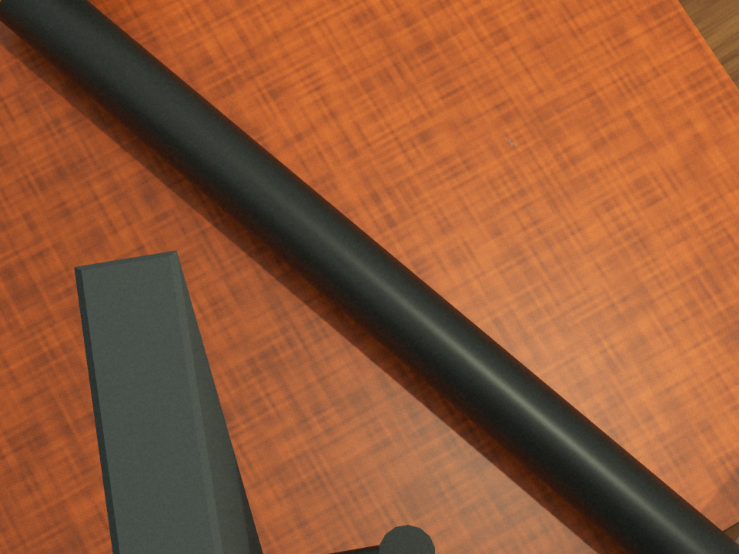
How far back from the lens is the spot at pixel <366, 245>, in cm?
About 59.2 cm from the camera.

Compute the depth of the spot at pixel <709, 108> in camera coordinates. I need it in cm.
Approximately 63.3 cm.

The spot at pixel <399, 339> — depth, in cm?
Approximately 58.6 cm.

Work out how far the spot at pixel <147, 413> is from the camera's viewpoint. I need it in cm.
It's roughly 24.2 cm from the lens.

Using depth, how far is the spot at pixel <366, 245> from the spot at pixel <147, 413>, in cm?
Roughly 35.3 cm.

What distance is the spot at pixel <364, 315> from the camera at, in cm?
It's 58.9 cm away.

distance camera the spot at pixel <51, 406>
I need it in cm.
60.0 cm.

